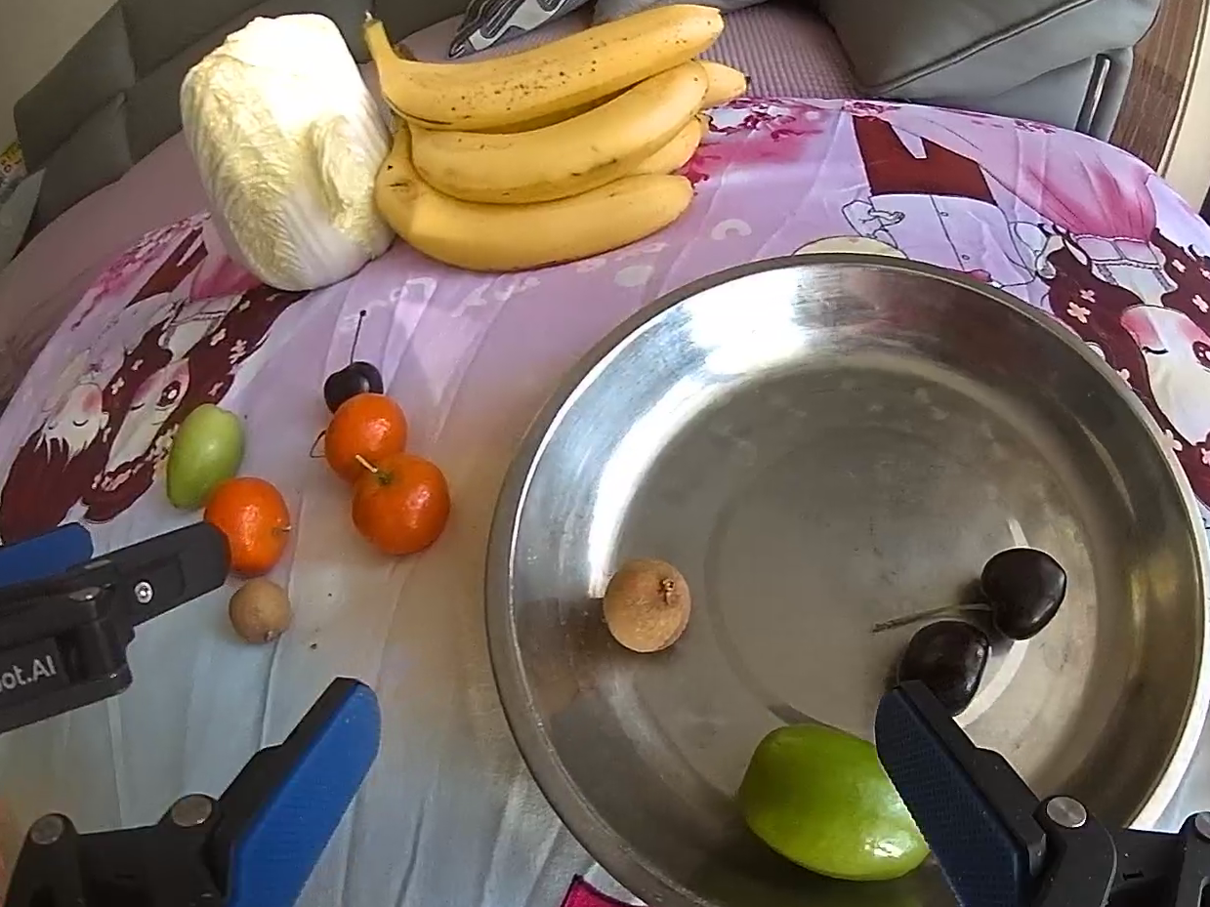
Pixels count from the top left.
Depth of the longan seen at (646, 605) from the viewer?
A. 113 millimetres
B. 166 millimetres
B. 166 millimetres
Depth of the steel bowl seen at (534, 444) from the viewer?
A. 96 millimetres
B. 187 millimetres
B. 187 millimetres
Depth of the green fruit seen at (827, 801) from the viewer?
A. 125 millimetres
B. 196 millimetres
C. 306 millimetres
A. 125 millimetres
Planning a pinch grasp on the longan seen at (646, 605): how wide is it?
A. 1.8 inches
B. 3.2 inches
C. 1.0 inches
C. 1.0 inches
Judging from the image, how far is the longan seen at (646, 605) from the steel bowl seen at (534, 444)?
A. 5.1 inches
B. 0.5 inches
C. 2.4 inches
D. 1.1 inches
C. 2.4 inches
